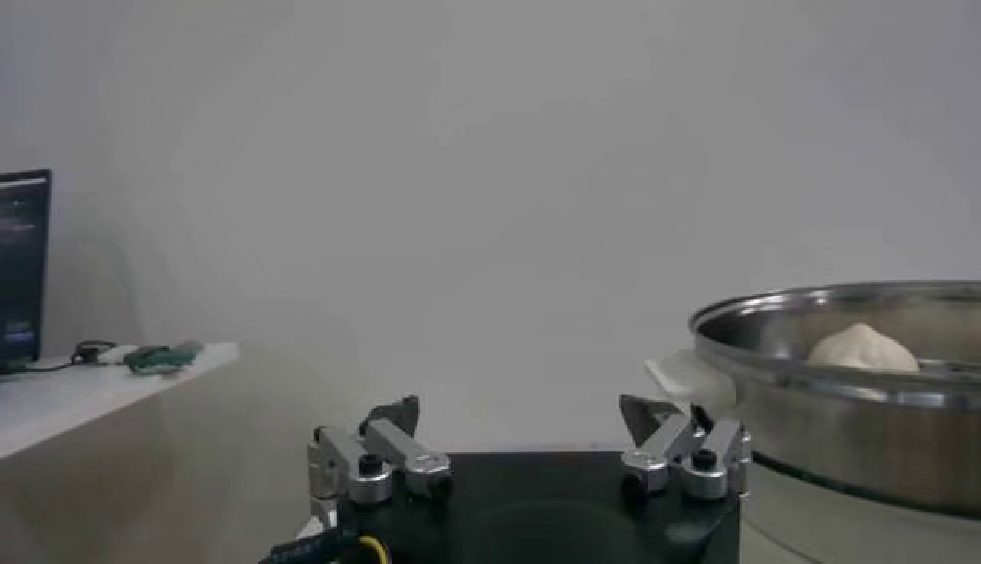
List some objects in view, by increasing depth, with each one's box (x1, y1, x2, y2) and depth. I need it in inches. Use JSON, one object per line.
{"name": "metal steamer pot", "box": [647, 282, 981, 520], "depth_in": 10.0}
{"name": "white steamed bun", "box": [808, 323, 920, 371], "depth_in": 15.9}

